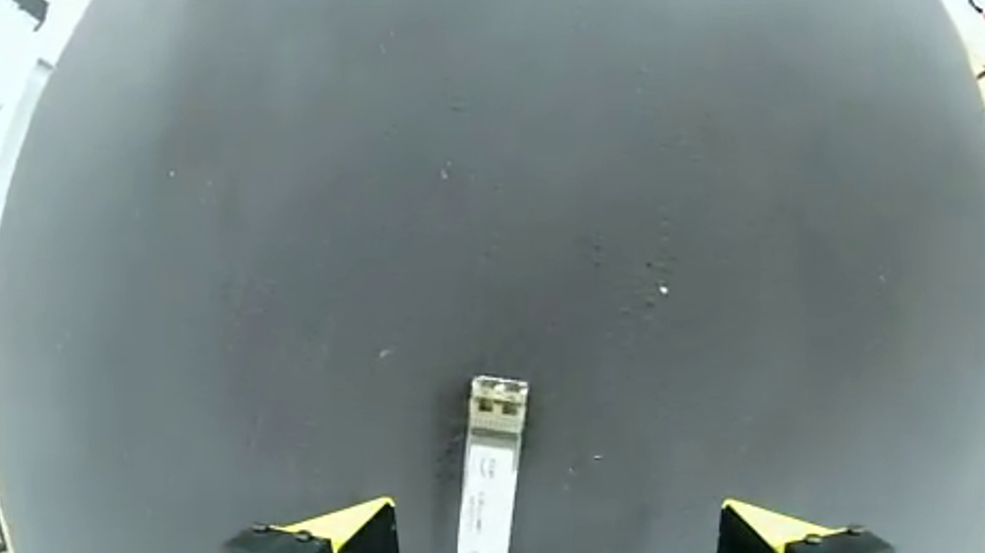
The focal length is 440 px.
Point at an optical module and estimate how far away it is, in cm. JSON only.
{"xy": [488, 505], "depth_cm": 11.4}
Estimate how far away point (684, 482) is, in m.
0.122
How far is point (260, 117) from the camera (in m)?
0.121
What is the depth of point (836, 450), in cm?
12.4
